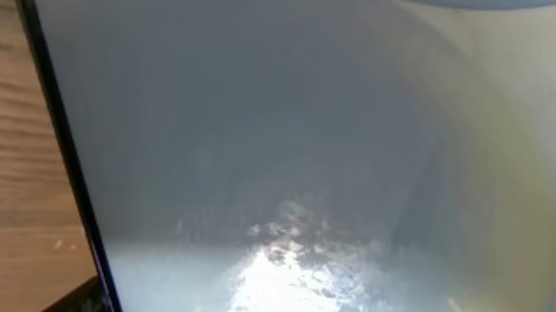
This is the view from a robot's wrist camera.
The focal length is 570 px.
Query: Which is at less depth: point (x=334, y=162) or point (x=35, y=293)?
Result: Point (x=334, y=162).
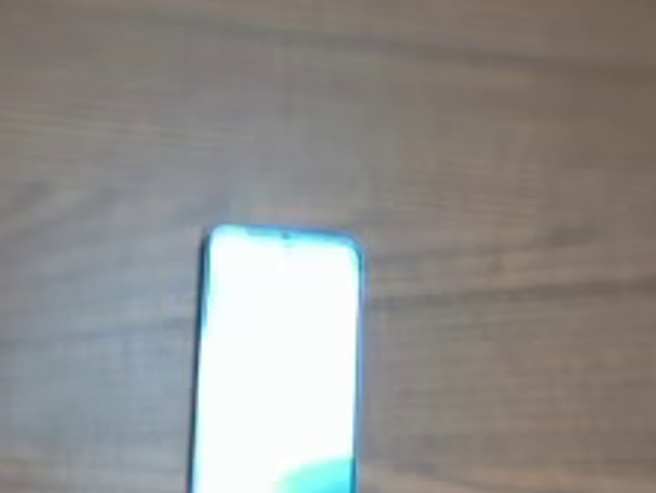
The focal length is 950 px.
Query: Which is at less depth: point (x=604, y=77) or point (x=16, y=304)?
Result: Point (x=16, y=304).
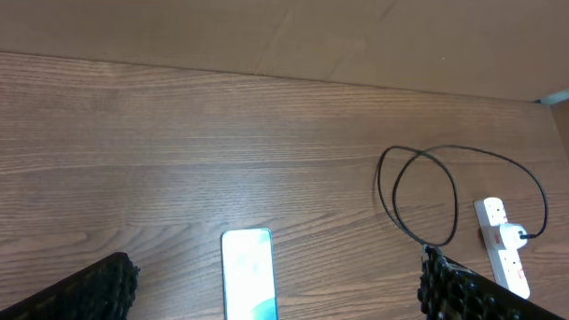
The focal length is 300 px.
Query: Which is at less depth: point (x=366, y=88) or point (x=384, y=283)?
Result: Point (x=384, y=283).
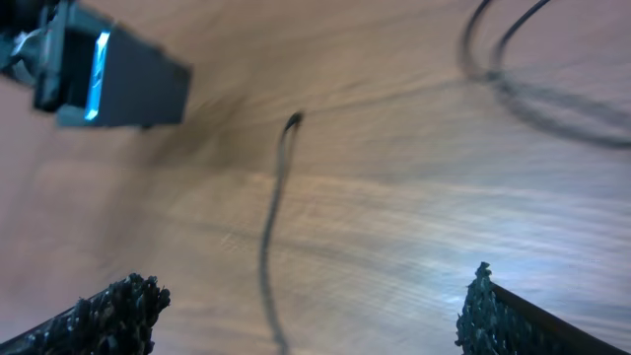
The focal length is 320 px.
Query: Which is at less depth: point (x=564, y=326) or point (x=357, y=159)?
Result: Point (x=564, y=326).
